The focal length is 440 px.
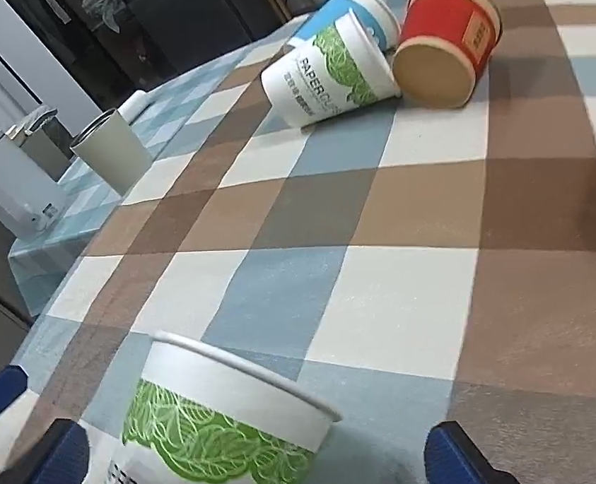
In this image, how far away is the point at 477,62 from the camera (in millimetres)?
268

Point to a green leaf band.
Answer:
[208, 479]

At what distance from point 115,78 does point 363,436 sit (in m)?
3.640

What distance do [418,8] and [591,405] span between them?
28.3cm

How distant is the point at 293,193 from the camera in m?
0.301

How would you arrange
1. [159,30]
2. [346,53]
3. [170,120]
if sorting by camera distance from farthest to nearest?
[159,30], [170,120], [346,53]

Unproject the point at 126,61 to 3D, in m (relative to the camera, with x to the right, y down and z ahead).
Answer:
(-1.252, -1.433, 2.941)

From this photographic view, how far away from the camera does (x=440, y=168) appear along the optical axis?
0.253 metres

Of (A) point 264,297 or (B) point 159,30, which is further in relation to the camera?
(B) point 159,30

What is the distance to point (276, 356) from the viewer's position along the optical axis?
0.683ft

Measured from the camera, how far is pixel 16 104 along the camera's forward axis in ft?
11.272

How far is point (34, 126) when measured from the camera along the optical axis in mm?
1409

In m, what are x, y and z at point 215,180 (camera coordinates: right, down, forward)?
(-0.070, -0.054, 0.368)

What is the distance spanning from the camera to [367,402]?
0.170 m

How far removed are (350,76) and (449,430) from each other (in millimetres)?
270

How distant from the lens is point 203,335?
24.0 cm

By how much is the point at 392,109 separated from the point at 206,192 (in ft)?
0.548

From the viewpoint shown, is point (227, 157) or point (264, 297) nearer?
point (264, 297)
